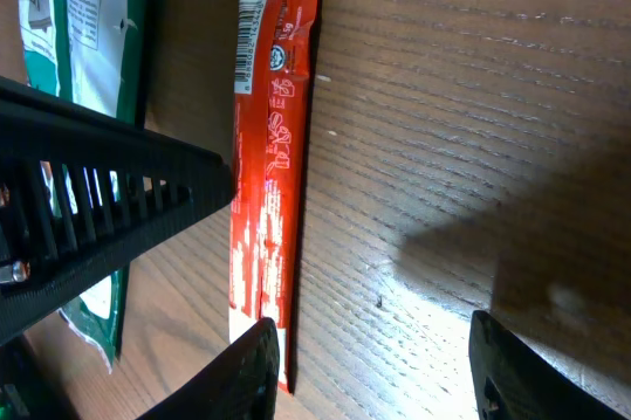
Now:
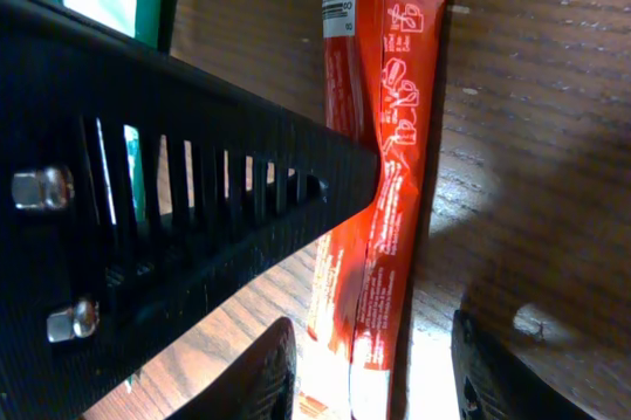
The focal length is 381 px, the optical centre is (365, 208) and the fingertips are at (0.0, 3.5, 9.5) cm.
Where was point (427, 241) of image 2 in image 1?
[308, 235]
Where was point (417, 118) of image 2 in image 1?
[290, 151]
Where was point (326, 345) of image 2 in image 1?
[241, 311]
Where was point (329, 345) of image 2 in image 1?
[243, 310]
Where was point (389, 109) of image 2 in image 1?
[271, 144]
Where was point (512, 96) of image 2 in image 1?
[355, 137]
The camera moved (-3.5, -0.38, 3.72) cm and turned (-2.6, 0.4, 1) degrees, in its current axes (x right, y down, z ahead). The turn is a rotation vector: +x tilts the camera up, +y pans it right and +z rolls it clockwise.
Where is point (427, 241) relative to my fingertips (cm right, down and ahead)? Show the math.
Same point in image 1: (308, 235)
Lens distortion: small
Corrected for the turn = (308, 235) rotated by (2.6, -0.4, -1) degrees = (306, 219)
Shift in x = 306 - 427 = -121 px
Pixels from centre = 306 - 365 = -59 px
Depth = (focal length × move right - pixels from centre × move ahead) / shift = (381 × (-3.5) - (-59) × 3.72) / (-121) = (-1333.5 - (-219.48)) / (-121) = -1114.02 / (-121) = 9.2 cm
Right of the camera = (x - centre x) × depth / focal length = (427 - 365) × 9.2 / 381 = 1.5 cm
Down from the camera = (y - centre y) × depth / focal length = (241 - 208) × 9.2 / 381 = 0.8 cm
From the fingertips = (right, down, depth) - fingertips = (1.5, 0.8, 9.2) - (0.0, 3.5, 9.5) = (1.5, -2.7, -0.3) cm
Between the fingers? no
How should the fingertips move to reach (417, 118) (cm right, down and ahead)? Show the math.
Same point in image 1: (290, 151)
Lens distortion: small
Corrected for the turn = (290, 151) rotated by (2.6, -0.4, -1) degrees = (285, 134)
Shift in x = 285 - 417 = -132 px
Pixels from centre = 285 - 365 = -80 px
Depth = (focal length × move right - pixels from centre × move ahead) / shift = (381 × (-3.5) - (-80) × 3.72) / (-132) = (-1333.5 - (-297.6)) / (-132) = -1035.9 / (-132) = 7.8 cm
Right of the camera = (x - centre x) × depth / focal length = (417 - 365) × 7.8 / 381 = 1.1 cm
Down from the camera = (y - centre y) × depth / focal length = (118 - 208) × 7.8 / 381 = -1.8 cm
From the fingertips = (right, down, depth) - fingertips = (1.1, -1.8, 7.8) - (0.0, 3.5, 9.5) = (1.1, -5.3, -1.7) cm
Between the fingers? no
